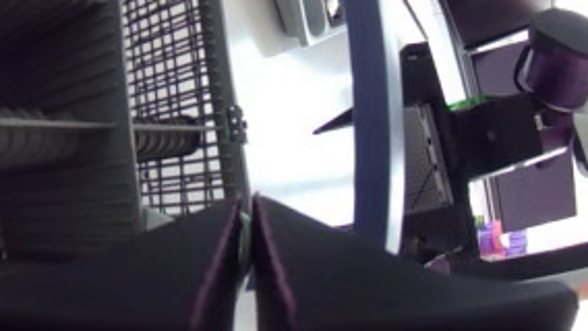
- Which object has the greater depth, the spot at (x=566, y=81) or the spot at (x=46, y=243)?
- The spot at (x=566, y=81), it's more distant.
- I need the actual distance from the spot at (x=40, y=209) to the spot at (x=9, y=255), not the on-screen one.
- Just about 44 mm.
- How do the spot at (x=410, y=38) and the spot at (x=40, y=209) compare, which is closer to the camera?
- The spot at (x=40, y=209) is nearer the lens.
- Tell me the distance from the camera to the spot at (x=168, y=158).
- That's 237 mm.
- What's the 3D distance the spot at (x=410, y=38) to the spot at (x=566, y=81)?
- Straight line: 1137 mm.
- what's the real distance the spot at (x=17, y=104) to the spot at (x=46, y=243)
- Approximately 68 mm.
- How far into the scene is the spot at (x=9, y=255), counting from the camera?
- Looks like 203 mm.
- Guess how far the spot at (x=17, y=104) is from the lens.
- About 195 mm from the camera.
